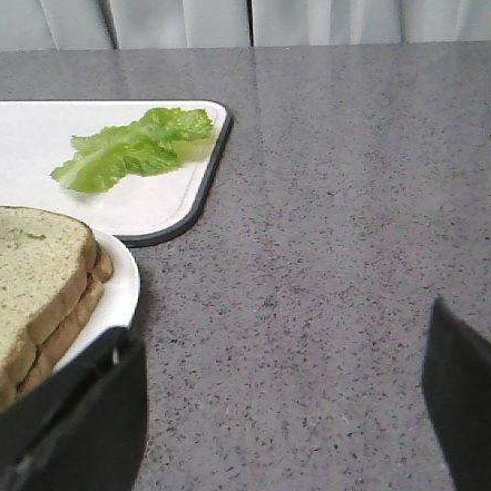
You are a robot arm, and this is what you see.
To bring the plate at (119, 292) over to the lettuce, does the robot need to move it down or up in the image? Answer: up
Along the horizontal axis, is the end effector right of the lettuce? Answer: yes
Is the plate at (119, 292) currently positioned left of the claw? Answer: yes
